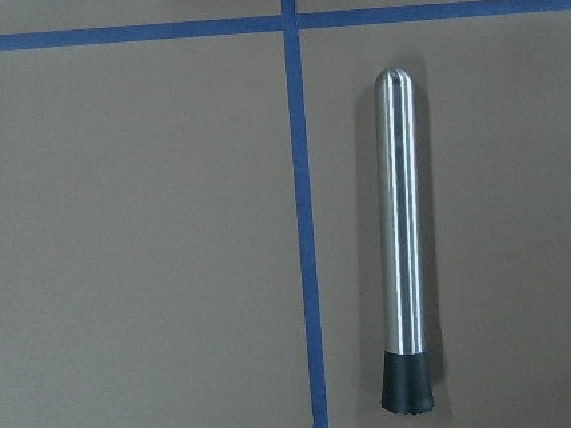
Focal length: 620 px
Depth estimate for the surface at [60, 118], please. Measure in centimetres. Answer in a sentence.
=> Measured from the camera, the surface at [60, 118] is 39cm away.
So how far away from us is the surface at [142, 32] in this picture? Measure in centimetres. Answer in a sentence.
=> Relative to the camera, the surface at [142, 32] sits at a depth of 39cm.
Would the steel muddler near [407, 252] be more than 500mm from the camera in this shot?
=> no
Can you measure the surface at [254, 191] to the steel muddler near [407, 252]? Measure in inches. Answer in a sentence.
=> Measured point to point, the surface at [254, 191] and the steel muddler near [407, 252] are 4in apart.
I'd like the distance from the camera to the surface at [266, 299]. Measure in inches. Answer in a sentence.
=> In this image, the depth of the surface at [266, 299] is roughly 16in.
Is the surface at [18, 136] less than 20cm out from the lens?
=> no
